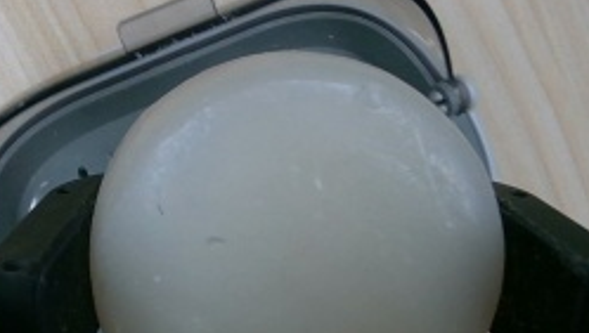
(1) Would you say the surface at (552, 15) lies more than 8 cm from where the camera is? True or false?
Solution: True.
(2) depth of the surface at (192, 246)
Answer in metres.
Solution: 0.071 m.
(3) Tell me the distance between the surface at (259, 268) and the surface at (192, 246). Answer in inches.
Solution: 0.4 in.
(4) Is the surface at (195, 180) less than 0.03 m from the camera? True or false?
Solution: False.
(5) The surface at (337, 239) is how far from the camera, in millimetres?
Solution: 73 mm.
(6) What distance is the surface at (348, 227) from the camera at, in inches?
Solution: 2.9 in.
